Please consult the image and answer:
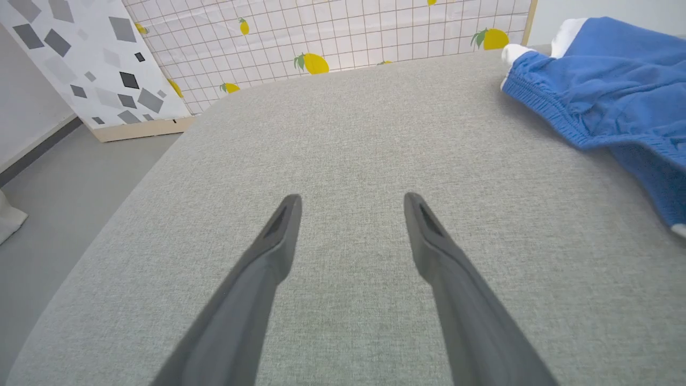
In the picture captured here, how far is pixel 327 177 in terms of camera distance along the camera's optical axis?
0.766ft

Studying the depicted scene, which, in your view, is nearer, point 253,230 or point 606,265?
point 606,265

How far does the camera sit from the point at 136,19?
0.836 metres

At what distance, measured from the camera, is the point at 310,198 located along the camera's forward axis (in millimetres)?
221

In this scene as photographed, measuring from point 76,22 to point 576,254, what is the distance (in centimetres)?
140.0

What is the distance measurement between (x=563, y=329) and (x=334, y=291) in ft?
0.418

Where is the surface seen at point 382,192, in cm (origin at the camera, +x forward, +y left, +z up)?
(20.9, -3.3, -0.7)

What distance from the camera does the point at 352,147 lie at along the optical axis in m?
0.256

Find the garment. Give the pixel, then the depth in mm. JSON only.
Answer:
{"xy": [605, 80], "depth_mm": 213}

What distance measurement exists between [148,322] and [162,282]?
0.029m

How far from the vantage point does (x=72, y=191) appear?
1011mm

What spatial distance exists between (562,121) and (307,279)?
23.5cm

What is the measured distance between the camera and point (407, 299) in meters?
0.155

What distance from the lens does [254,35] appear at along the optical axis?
0.856 meters

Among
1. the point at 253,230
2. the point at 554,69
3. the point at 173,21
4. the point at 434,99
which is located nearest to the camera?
the point at 253,230

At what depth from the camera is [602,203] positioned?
0.555ft

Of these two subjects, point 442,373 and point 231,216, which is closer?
point 442,373

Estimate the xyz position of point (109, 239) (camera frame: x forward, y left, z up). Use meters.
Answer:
(0.249, 0.229, -0.056)
